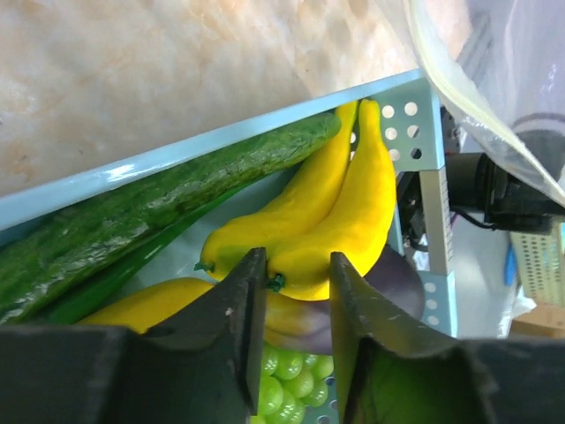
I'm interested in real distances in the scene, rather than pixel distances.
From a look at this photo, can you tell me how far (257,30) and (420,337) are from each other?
0.22 metres

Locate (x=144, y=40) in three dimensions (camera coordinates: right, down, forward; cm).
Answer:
(-6.6, -8.2, 18.4)

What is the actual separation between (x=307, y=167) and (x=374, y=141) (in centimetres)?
3.9

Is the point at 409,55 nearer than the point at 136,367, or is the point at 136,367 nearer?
the point at 136,367

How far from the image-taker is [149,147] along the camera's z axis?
191 millimetres

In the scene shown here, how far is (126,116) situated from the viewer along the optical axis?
0.596 feet

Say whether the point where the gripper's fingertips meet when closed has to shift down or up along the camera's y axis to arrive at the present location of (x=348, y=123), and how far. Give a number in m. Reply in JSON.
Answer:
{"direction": "up", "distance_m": 0.067}

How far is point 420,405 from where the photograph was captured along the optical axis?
4.6cm

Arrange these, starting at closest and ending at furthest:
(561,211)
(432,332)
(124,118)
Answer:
(432,332), (124,118), (561,211)

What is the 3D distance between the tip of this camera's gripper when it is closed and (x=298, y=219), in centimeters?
2.0

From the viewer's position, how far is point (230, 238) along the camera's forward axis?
148 mm

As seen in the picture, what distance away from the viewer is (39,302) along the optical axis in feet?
0.42

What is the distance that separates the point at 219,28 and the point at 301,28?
0.07m

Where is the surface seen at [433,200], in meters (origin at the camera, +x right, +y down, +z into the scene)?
(0.098, -0.007, 0.243)

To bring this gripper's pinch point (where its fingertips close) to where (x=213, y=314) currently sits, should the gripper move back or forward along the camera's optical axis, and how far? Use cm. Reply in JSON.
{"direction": "back", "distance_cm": 6.4}

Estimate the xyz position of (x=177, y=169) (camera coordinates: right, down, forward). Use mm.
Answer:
(-40, -16, 147)

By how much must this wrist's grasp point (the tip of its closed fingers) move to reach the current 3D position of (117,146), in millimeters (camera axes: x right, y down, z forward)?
(-82, -50, 30)

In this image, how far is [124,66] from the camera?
0.18 m

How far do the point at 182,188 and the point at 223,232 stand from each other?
2.3 centimetres

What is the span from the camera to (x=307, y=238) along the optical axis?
0.490ft

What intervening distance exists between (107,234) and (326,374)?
0.491 ft

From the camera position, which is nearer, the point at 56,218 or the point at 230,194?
the point at 56,218

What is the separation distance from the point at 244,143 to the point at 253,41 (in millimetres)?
105

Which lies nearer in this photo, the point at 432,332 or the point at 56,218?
the point at 432,332

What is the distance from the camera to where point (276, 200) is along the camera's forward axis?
176mm

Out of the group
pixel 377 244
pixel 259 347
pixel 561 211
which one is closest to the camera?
pixel 259 347

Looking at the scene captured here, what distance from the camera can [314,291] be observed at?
0.14 meters
